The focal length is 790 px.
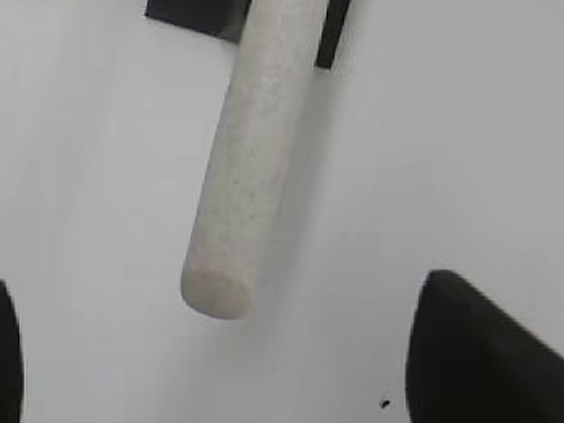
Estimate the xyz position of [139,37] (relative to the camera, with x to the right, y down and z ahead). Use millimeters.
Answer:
(-56, -69, 309)

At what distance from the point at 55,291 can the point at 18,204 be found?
39 millimetres

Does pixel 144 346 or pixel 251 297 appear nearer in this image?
pixel 251 297

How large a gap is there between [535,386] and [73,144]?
0.253m

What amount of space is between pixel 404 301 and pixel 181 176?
0.109 m

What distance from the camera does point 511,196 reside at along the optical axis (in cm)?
34.3

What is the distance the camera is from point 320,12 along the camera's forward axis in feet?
0.597

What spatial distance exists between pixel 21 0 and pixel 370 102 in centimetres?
14.5

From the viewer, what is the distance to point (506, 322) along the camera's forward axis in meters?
0.105

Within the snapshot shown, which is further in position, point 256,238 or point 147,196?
point 147,196

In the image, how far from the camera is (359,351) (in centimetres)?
34.5

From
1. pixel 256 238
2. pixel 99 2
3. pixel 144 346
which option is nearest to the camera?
pixel 256 238

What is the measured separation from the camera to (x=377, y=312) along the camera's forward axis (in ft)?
1.125

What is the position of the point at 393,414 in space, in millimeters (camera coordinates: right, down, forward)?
(48, 87, 352)

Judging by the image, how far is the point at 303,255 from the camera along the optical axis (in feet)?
1.095

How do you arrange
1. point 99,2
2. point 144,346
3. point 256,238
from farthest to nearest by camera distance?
point 144,346, point 99,2, point 256,238

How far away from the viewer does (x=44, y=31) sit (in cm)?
30.3

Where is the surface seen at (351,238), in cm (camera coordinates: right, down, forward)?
(2.9, 1.1, 33.6)

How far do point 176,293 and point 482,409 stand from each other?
24.1 centimetres

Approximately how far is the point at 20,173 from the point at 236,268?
6.56 inches

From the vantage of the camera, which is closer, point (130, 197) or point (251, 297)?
point (251, 297)

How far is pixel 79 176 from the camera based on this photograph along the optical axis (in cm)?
31.4

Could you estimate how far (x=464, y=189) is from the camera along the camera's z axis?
339 millimetres
